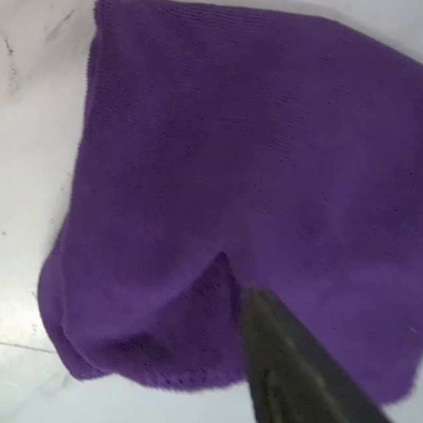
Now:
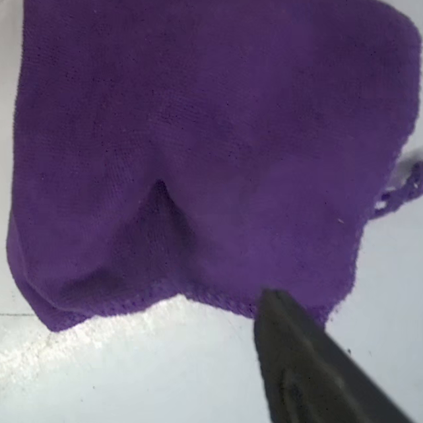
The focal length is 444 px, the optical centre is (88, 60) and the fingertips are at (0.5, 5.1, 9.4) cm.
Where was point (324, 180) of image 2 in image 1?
[410, 292]
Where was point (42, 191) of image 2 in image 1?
[100, 251]
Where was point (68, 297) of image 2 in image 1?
[107, 358]
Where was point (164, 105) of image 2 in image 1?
[249, 185]
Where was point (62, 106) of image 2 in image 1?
[129, 160]
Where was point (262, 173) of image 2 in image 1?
[349, 278]
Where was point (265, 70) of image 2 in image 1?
[364, 163]
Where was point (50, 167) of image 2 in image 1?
[111, 226]
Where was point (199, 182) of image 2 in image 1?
[279, 277]
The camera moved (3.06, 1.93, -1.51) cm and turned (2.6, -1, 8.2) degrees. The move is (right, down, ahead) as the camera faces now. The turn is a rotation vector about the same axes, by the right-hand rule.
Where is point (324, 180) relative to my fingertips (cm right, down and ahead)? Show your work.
Same point in image 1: (410, 292)
Lens distortion: small
Corrected for the turn = (410, 292) rotated by (-2.6, 1, -8.2) degrees = (462, 270)
Parallax in x = 462 − 324 = 138 px
Pixels from centre = 462 − 88 = 374 px
Depth = (focal length × move right − pixels from centre × move ahead) / parallax = (444 × 3.06 − 374 × (-1.51)) / 138 = (1358.64 − (-564.74)) / 138 = 1923.38 / 138 = 13.9 cm
Right of the camera ≈ 7.4 cm
Down from the camera ≈ 3.5 cm
From the fingertips = (right, down, depth) − fingertips = (7.4, 3.5, 13.9) − (0.5, 5.1, 9.4) = (6.9, -1.6, 4.5) cm
Between the fingers? no
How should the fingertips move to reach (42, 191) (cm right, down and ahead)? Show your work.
Same point in image 1: (100, 251)
Lens distortion: small
Corrected for the turn = (100, 251) rotated by (-2.6, 1, -8.2) degrees = (137, 271)
Parallax in x = 137 − 42 = 95 px
Pixels from centre = 137 − 88 = 49 px
Depth = (focal length × move right − pixels from centre × move ahead) / parallax = (444 × 3.06 − 49 × (-1.51)) / 95 = (1358.64 − (-73.99)) / 95 = 1432.63 / 95 = 15.1 cm
Right of the camera ≈ -1.6 cm
Down from the camera ≈ 4.2 cm
From the fingertips = (right, down, depth) − fingertips = (-1.6, 4.2, 15.1) − (0.5, 5.1, 9.4) = (-2.1, -0.9, 5.7) cm
Between the fingers? no
